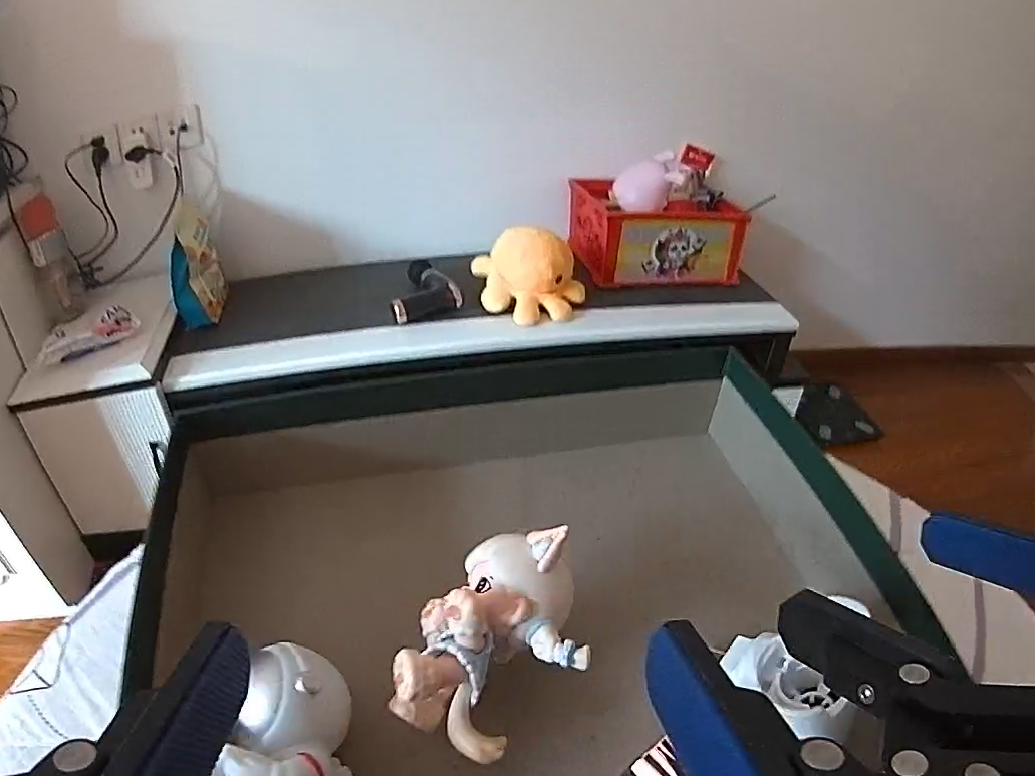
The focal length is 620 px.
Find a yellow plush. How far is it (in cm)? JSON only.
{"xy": [526, 272], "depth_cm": 99.9}
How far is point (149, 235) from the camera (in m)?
1.09
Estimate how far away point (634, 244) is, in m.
1.07
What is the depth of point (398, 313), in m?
1.02
